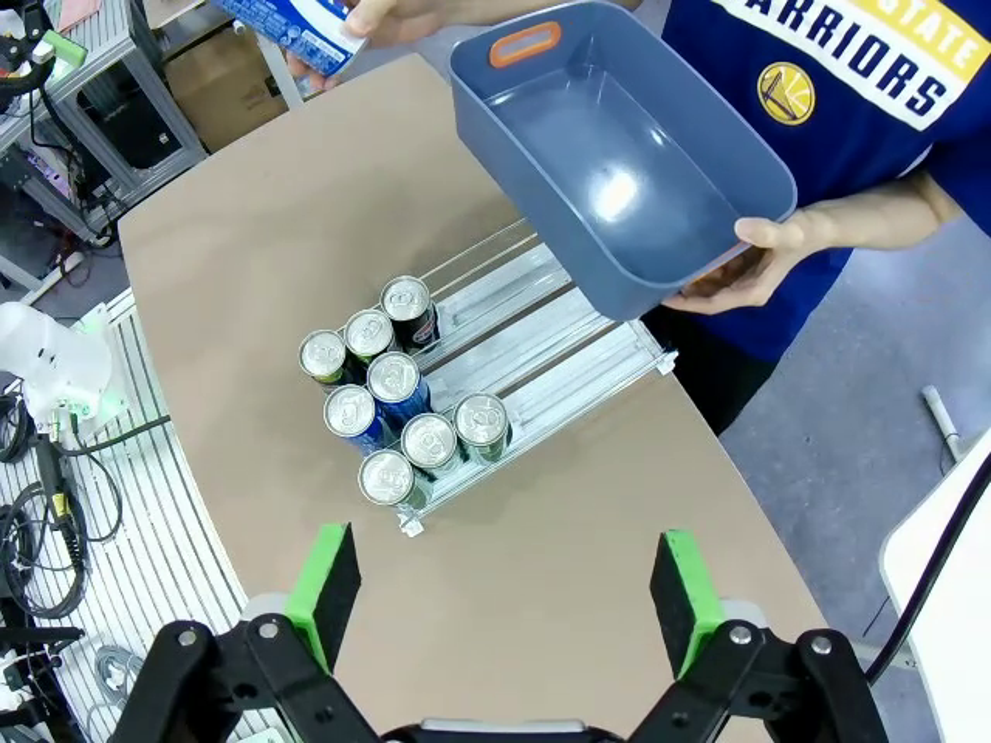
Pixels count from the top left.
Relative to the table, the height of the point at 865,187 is 25.5 cm.
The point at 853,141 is 30.0 cm above the table.
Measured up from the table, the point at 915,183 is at 28.0 cm.
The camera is 64.9 cm above the table.
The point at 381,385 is 14.1 cm above the table.
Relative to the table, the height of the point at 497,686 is 0.0 cm.
